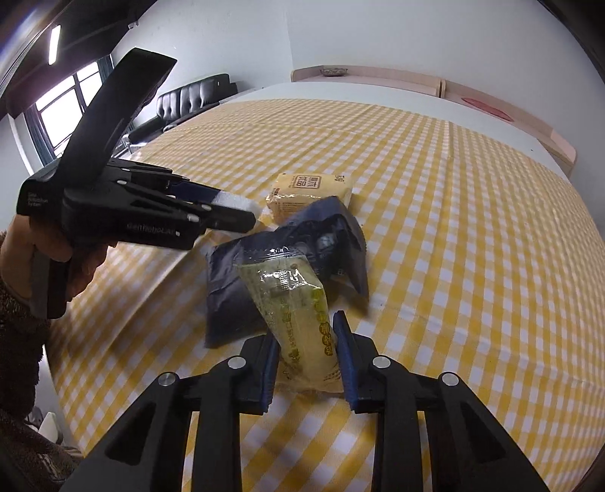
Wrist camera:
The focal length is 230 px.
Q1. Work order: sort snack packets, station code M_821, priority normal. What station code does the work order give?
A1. Station code M_821

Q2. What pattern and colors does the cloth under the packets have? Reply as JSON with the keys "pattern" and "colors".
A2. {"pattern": "checkered", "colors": ["yellow", "white"]}

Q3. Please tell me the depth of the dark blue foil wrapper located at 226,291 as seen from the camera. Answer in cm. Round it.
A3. 14

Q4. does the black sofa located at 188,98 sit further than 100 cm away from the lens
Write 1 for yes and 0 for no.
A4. 1

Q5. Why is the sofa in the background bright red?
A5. The sofa in the background is black, not bright red.

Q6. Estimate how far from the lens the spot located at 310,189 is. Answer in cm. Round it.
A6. 19

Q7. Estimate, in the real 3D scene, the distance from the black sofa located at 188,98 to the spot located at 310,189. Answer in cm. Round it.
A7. 284

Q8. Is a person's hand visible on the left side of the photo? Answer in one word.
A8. Yes

